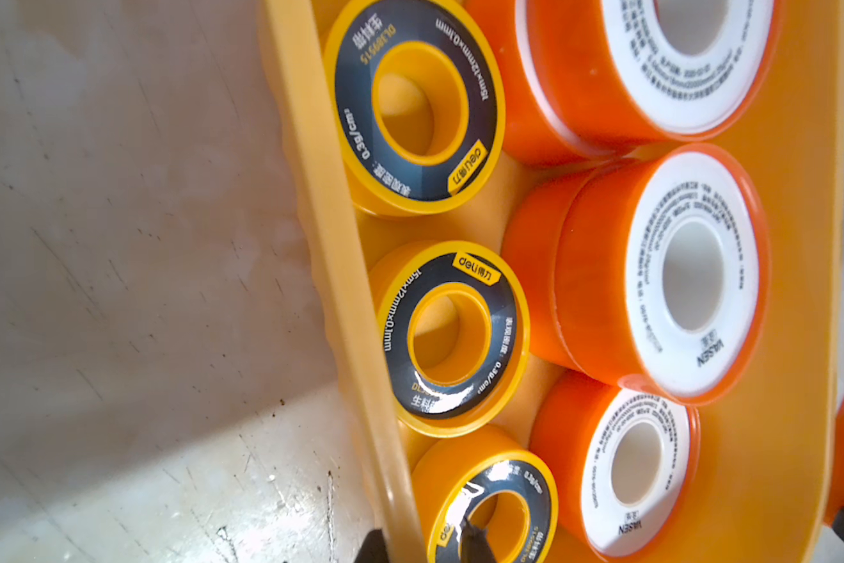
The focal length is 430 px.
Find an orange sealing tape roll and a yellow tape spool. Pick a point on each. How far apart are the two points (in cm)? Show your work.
Orange sealing tape roll: at (617, 440), depth ≈ 15.7 cm
Yellow tape spool: at (446, 290), depth ≈ 12.4 cm
Gap in the image plane ≈ 8.2 cm
Depth gap = 15.7 − 12.4 = 3.3 cm
Straight-line distance = √(gap in the image plane² + depth gap²) = √(8.2² + 3.3²) = 8.8 cm
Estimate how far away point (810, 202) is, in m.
0.143
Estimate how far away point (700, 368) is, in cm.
13.4
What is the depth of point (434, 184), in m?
0.116
